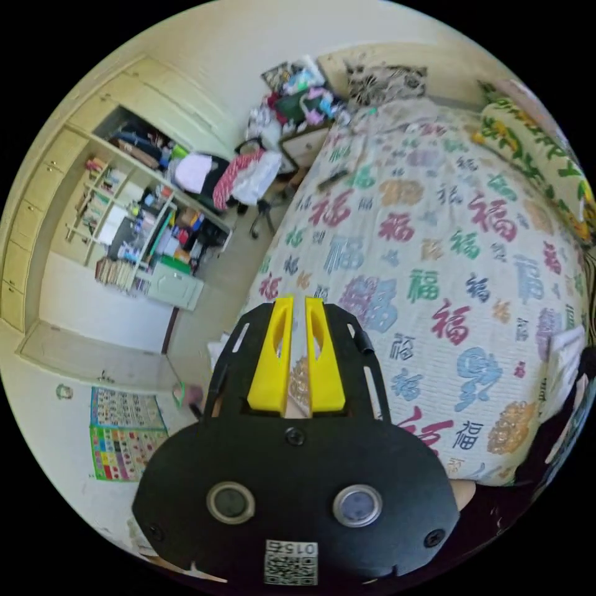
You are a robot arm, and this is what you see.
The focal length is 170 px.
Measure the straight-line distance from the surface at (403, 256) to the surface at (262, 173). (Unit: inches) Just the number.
44.7

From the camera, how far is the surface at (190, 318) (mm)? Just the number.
2035

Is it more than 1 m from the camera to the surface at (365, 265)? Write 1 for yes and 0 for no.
0

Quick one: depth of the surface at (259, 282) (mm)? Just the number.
790

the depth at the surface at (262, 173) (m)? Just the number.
1.056

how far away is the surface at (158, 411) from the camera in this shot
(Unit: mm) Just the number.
1100

